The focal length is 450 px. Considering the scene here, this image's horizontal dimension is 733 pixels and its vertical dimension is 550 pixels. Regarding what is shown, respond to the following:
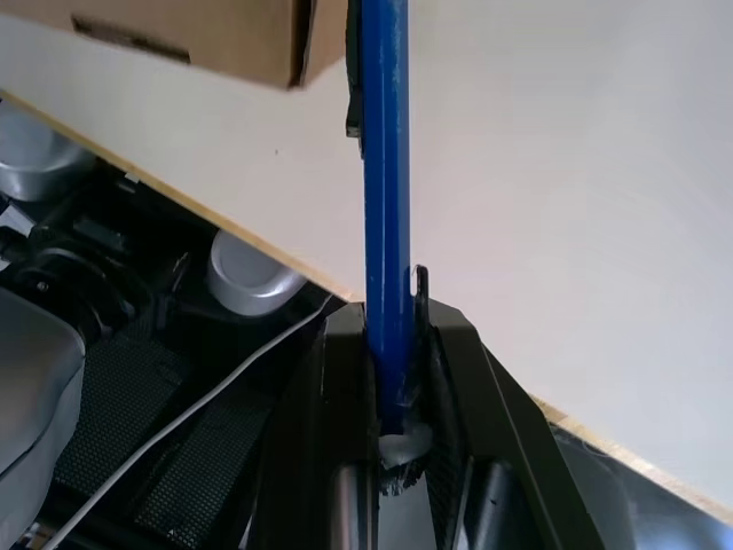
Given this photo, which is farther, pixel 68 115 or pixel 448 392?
pixel 68 115

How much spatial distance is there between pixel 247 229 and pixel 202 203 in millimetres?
31

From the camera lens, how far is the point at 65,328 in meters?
0.305

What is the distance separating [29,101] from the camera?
241 mm

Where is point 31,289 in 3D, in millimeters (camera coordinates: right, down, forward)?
(-230, 11, 316)

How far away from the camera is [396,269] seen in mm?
76

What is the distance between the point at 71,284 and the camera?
0.334 m

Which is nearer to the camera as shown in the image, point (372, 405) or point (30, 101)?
point (372, 405)

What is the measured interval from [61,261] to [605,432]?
39.6cm

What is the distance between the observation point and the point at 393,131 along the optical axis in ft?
0.242

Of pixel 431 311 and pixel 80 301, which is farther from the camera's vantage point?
pixel 80 301

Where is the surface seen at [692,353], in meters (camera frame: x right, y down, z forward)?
(0.170, 0.041, 0.226)

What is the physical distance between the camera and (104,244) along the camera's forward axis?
1.240 feet

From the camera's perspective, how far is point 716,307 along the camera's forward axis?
206mm

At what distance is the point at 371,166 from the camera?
0.247 feet

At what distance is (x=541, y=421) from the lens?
0.212 ft

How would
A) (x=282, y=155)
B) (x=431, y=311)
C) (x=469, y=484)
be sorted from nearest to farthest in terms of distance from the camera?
(x=469, y=484) < (x=431, y=311) < (x=282, y=155)

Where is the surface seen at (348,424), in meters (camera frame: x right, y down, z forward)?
(-0.001, 0.021, 0.062)

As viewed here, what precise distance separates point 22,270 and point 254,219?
0.201m

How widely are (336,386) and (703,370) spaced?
0.247 m

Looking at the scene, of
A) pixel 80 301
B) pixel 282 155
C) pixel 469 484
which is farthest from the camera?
pixel 80 301

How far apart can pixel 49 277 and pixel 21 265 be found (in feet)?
0.084
